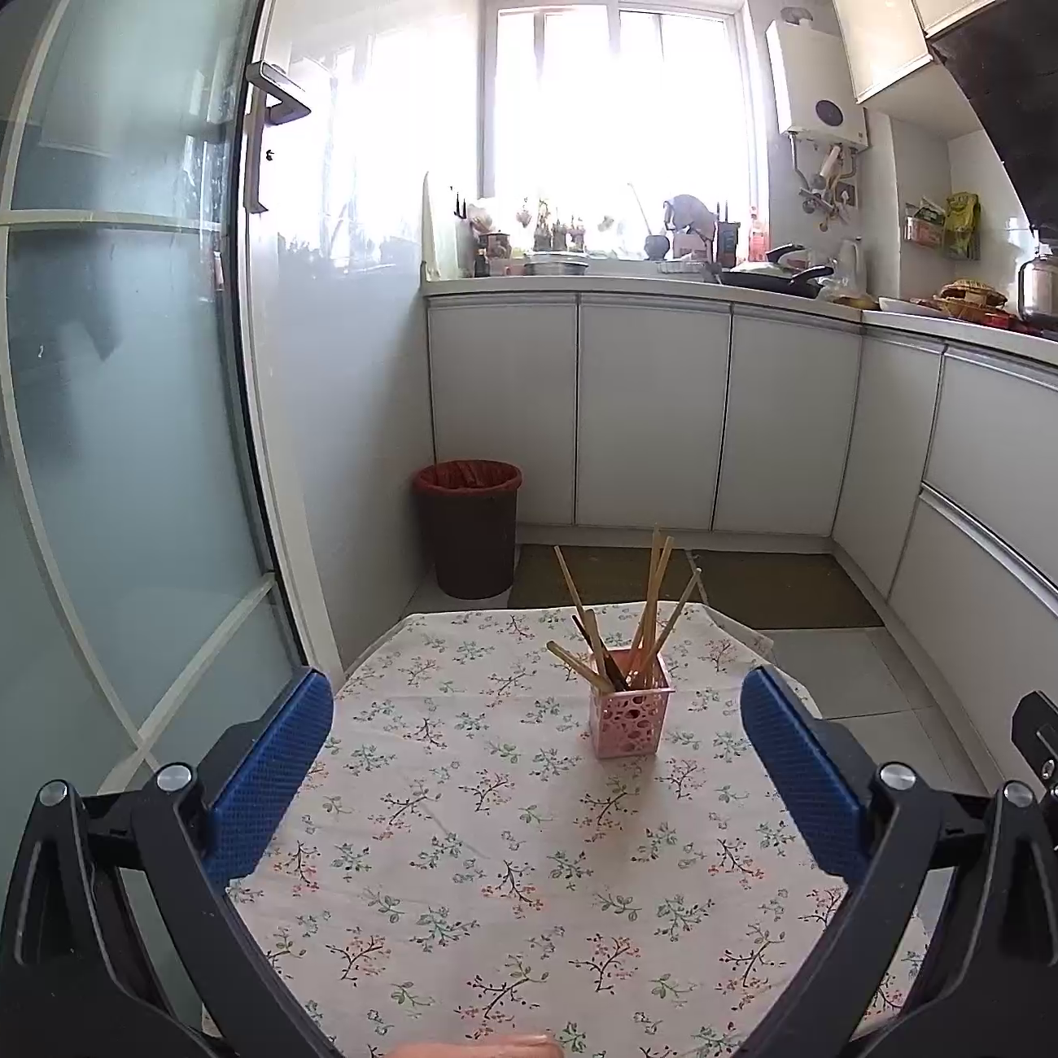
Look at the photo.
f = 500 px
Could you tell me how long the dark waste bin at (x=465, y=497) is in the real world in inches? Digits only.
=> 14.6
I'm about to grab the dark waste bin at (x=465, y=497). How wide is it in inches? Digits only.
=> 9.2
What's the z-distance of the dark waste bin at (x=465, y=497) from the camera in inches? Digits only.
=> 44.8
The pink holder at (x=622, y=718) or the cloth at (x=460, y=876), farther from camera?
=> pink holder
